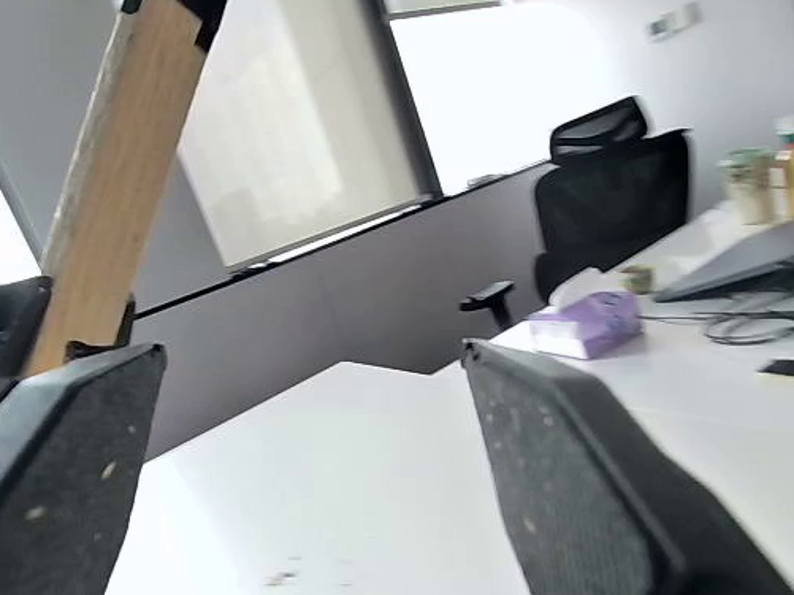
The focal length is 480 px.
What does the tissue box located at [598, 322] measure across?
About 3.3 in.
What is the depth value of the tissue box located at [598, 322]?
About 26.4 in.
